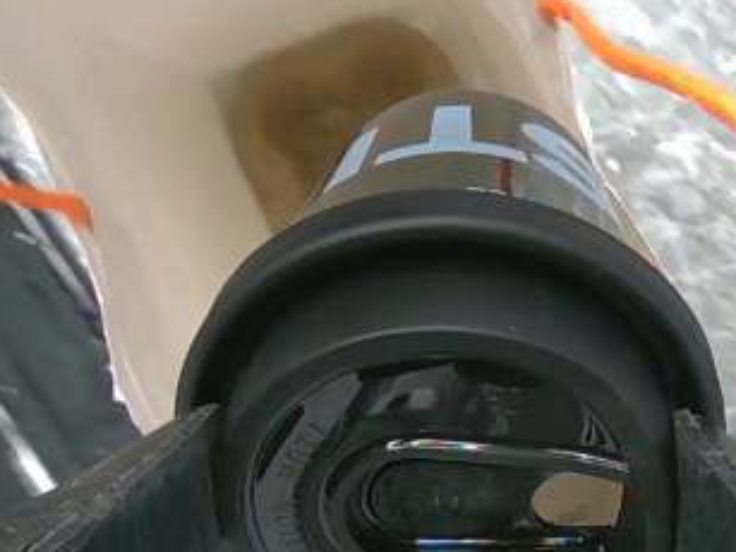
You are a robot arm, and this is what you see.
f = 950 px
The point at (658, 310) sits 132mm from the camera.
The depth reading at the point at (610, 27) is 488mm.
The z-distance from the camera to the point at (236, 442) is 136mm.
